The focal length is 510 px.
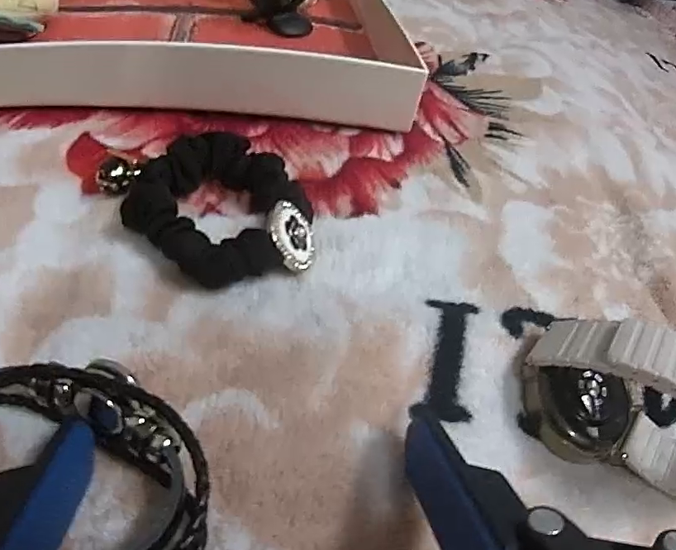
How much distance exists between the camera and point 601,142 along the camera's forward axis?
0.28m

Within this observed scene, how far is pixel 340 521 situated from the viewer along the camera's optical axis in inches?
4.32

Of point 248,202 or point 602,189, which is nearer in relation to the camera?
point 248,202

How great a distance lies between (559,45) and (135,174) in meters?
0.40

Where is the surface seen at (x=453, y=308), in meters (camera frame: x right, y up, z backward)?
(0.039, -0.011, -0.169)

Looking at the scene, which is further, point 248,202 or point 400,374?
point 248,202

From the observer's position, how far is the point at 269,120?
0.23 m

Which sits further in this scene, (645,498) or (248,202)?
(248,202)

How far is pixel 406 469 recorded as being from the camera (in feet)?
0.39

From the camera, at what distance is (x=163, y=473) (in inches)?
4.10

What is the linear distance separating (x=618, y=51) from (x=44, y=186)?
0.55 m

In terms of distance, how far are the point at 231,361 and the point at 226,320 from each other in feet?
0.05

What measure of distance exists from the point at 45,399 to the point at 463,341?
0.12 m

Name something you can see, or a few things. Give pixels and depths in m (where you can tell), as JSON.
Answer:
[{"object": "white tray", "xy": [113, 78], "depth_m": 0.196}, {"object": "black scrunchie", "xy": [216, 218], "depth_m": 0.177}, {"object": "watch", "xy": [635, 400], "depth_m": 0.152}, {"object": "plush floral blanket", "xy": [328, 318], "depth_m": 0.156}, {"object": "braided bracelet", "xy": [191, 501]}]

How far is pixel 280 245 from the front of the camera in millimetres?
160

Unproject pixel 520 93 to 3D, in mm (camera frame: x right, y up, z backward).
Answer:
(123, 117, -306)

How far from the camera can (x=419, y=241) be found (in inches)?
7.50

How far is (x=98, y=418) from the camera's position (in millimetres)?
107
